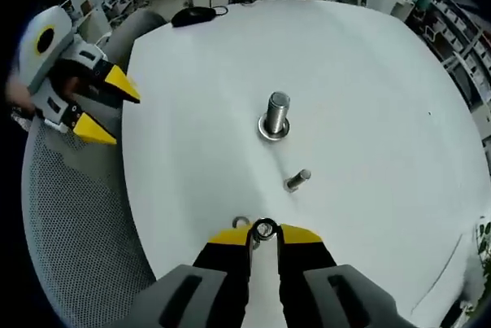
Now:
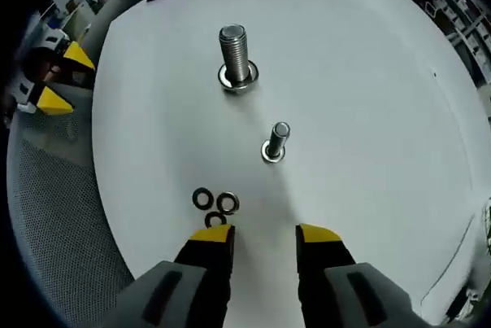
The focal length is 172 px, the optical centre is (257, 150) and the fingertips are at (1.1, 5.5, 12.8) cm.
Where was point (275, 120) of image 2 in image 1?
[300, 167]
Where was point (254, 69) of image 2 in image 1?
[287, 125]
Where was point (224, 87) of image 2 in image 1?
[261, 135]
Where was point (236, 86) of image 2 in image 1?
[271, 137]
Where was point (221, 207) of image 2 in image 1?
[257, 230]
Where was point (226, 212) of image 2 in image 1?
[260, 234]
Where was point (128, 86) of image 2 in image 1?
[162, 116]
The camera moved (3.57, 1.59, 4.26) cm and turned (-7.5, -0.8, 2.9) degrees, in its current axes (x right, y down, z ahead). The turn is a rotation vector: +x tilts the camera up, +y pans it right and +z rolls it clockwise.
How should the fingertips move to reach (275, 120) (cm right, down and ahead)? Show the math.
In image 1: (300, 167)
Lens distortion: small
Corrected for the turn = (300, 167) rotated by (7.5, 0.8, -2.9) degrees = (303, 142)
Disparity in x = 303 - 275 = 28 px
Pixels from centre = 303 - 257 = 46 px
Depth = (focal length * move right - pixels from centre * move ahead) / disparity = (172 * 3.57 - 46 * 4.26) / 28 = (614.04 - 195.96) / 28 = 418.08 / 28 = 14.9 cm
Right of the camera = (x - centre x) * depth / focal length = (275 - 257) * 14.9 / 172 = 1.6 cm
Down from the camera = (y - centre y) * depth / focal length = (120 - 150) * 14.9 / 172 = -2.6 cm
Offset = (right, down, depth) - fingertips = (1.6, -2.6, 14.9) - (1.1, 5.5, 12.8) = (0.5, -8.1, 2.1) cm
Between the fingers? no
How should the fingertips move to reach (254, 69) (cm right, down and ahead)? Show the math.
In image 1: (287, 125)
Lens distortion: small
Corrected for the turn = (287, 125) rotated by (7.5, 0.8, -2.9) degrees = (288, 100)
Disparity in x = 288 - 254 = 34 px
Pixels from centre = 288 - 257 = 31 px
Depth = (focal length * move right - pixels from centre * move ahead) / disparity = (172 * 3.57 - 31 * 4.26) / 34 = (614.04 - 132.06) / 34 = 481.98 / 34 = 14.2 cm
Right of the camera: about -0.3 cm
Down from the camera: about -7.3 cm
Offset = (right, down, depth) - fingertips = (-0.3, -7.3, 14.2) - (1.1, 5.5, 12.8) = (-1.4, -12.8, 1.4) cm
Between the fingers? no
